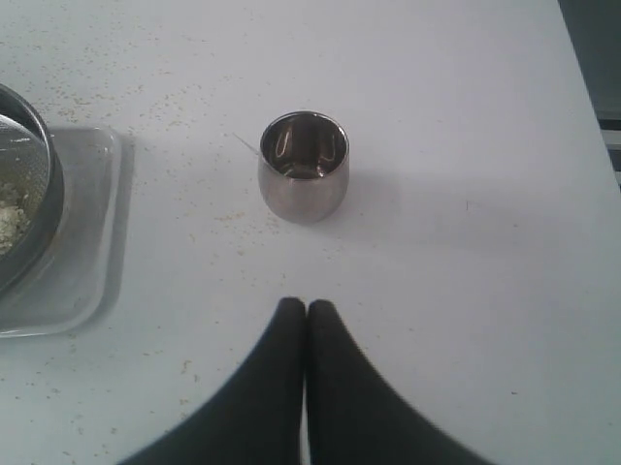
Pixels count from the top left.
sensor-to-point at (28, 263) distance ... 38.4 cm
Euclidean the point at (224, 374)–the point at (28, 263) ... 18.2 cm
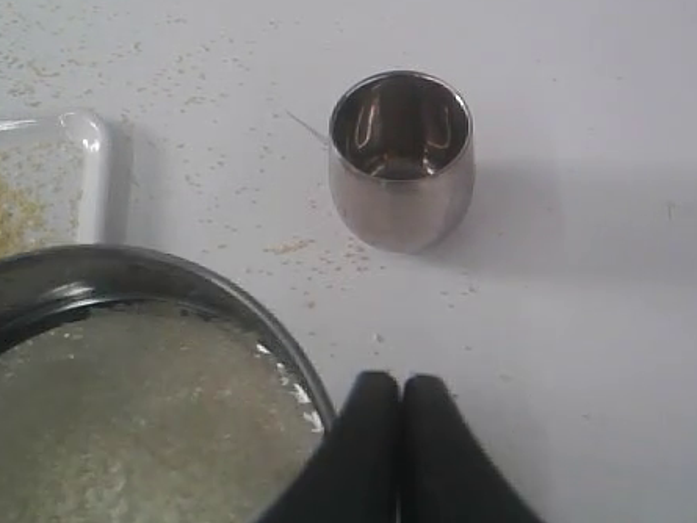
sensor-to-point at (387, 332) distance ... 39.4 cm
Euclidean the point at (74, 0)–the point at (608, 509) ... 45.8 cm
